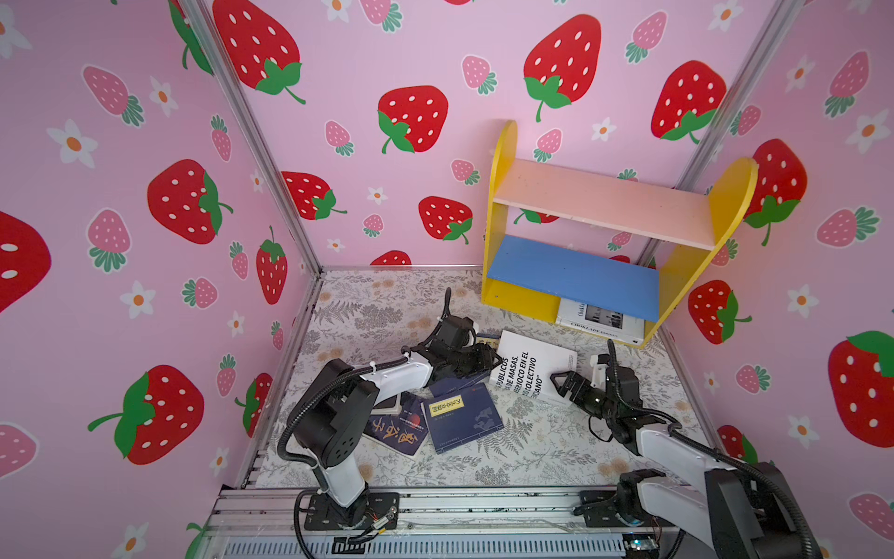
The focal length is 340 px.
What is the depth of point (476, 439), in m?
0.855
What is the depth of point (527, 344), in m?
0.969
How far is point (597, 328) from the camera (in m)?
1.029
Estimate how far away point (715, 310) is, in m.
0.904
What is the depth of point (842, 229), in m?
0.601
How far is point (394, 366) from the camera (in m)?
0.589
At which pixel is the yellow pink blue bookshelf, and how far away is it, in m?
(528, 275), 1.038 m
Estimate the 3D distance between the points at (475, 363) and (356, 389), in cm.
37.4
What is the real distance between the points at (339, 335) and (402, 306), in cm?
21.7
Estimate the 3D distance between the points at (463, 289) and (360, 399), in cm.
73.8
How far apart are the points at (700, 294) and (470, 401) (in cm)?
72.1
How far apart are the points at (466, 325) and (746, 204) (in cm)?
59.7
